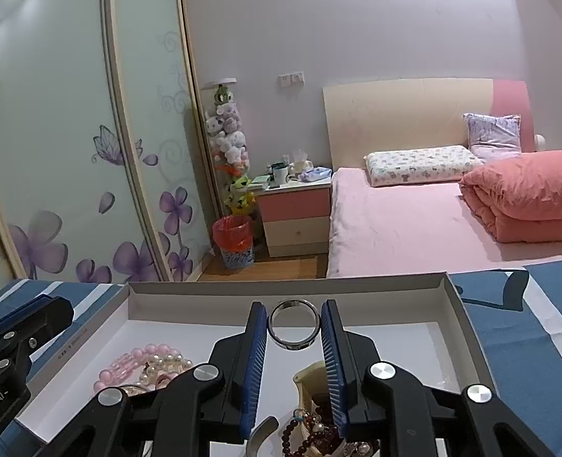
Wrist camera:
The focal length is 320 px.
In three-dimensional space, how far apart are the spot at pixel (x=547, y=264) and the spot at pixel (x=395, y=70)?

Estimated: 76.0 inches.

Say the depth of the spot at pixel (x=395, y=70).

About 71.2 inches.

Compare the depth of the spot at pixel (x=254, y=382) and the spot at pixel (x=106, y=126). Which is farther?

The spot at pixel (x=106, y=126) lies farther out.

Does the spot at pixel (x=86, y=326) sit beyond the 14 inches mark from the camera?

No.

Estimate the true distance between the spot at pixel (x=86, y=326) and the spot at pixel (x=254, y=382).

Roughly 10.1 inches.

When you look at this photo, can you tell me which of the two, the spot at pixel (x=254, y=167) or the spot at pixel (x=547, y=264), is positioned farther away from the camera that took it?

The spot at pixel (x=254, y=167) lies farther out.

